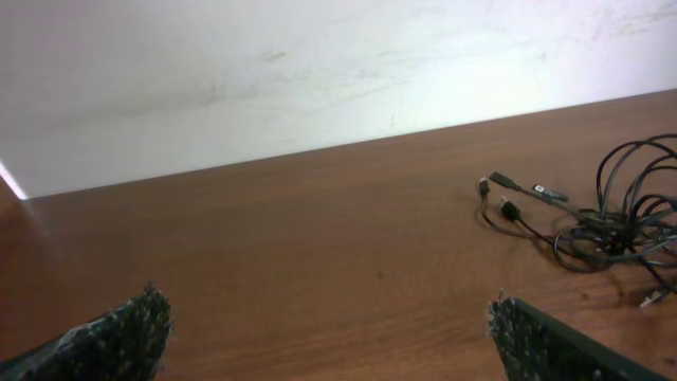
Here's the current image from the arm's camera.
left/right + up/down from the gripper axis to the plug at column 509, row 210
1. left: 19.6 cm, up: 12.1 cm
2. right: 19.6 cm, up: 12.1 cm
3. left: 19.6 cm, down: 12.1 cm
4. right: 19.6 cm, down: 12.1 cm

4

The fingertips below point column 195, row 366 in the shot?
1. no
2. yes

1

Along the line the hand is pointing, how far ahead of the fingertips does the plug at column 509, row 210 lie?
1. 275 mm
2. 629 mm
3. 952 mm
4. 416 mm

1

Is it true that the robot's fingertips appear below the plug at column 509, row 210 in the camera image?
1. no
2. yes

2

